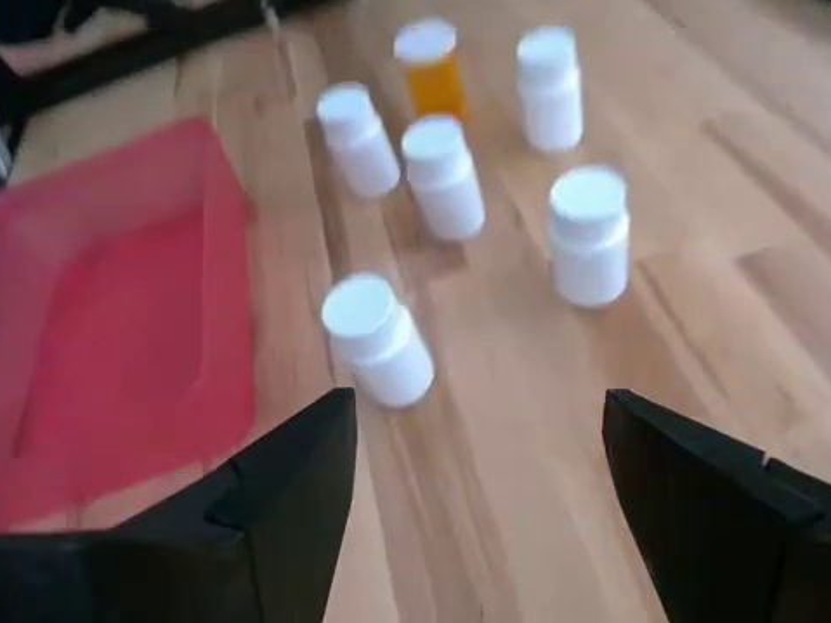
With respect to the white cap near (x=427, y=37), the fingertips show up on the right side of the frame.
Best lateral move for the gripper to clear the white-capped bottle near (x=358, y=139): right.
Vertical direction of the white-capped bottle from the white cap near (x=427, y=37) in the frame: down
